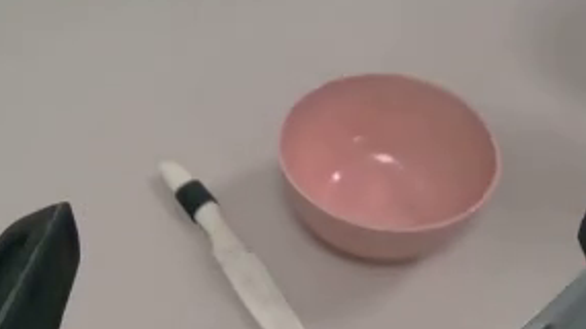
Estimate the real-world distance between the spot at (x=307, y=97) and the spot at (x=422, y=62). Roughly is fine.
21 centimetres.
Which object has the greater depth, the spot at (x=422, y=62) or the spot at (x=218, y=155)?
The spot at (x=422, y=62).
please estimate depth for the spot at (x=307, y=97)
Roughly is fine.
49 centimetres.
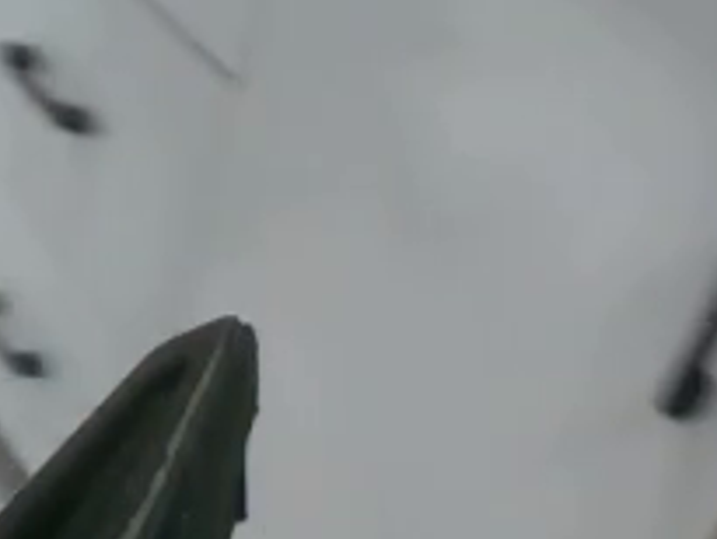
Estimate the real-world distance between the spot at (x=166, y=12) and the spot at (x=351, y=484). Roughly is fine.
32 centimetres.
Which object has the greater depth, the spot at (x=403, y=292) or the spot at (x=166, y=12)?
The spot at (x=166, y=12).
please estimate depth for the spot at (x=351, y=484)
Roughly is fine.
68 centimetres.
